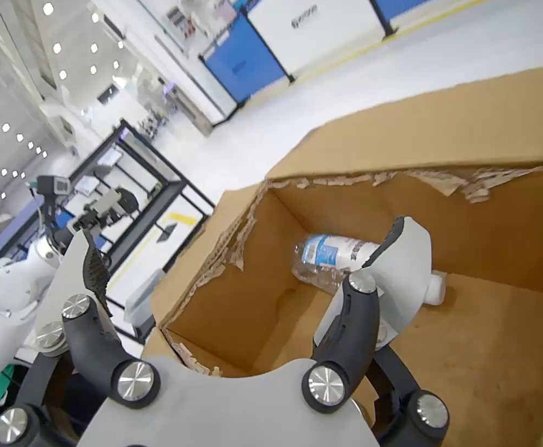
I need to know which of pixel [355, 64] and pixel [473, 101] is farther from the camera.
Pixel [355, 64].
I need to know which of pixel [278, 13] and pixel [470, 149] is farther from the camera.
Pixel [278, 13].
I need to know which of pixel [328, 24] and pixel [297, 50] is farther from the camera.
Pixel [297, 50].
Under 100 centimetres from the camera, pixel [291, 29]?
No.
